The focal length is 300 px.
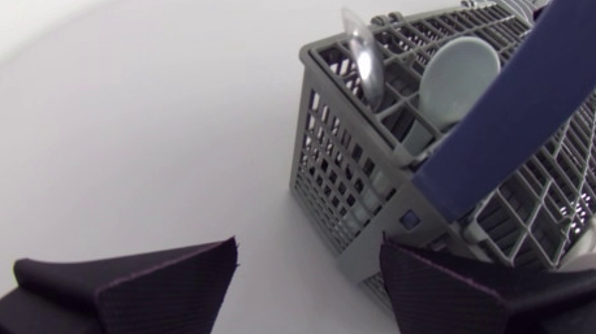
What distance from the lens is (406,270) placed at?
8.3 cm

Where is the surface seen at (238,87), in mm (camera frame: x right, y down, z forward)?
(-54, -71, 255)

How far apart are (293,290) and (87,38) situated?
1.257 feet

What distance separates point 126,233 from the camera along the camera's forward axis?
0.585 ft

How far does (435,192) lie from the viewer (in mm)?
90

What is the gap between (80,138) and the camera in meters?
0.212

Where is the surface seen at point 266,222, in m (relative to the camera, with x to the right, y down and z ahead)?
(-0.022, 0.037, 0.195)

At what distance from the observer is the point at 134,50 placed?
274 millimetres

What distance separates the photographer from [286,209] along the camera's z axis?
20.1 centimetres

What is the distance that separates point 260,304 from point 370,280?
6.8cm

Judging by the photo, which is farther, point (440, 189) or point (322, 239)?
point (322, 239)

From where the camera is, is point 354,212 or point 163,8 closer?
point 354,212

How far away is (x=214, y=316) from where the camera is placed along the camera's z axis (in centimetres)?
8.9

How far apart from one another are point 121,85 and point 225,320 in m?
0.234

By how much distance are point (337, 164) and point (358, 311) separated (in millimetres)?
101

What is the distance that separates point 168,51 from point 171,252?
0.881 ft

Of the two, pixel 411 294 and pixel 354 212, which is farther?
pixel 354 212

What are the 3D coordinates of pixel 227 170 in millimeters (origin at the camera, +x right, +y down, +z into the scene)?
(-52, 3, 211)

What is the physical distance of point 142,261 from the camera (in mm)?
63

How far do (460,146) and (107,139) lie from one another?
0.252m

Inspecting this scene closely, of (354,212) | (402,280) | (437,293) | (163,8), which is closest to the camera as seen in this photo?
(437,293)

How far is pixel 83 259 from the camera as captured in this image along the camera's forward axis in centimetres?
16.3

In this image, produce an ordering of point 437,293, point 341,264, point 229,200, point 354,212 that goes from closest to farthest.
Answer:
point 437,293 → point 354,212 → point 341,264 → point 229,200
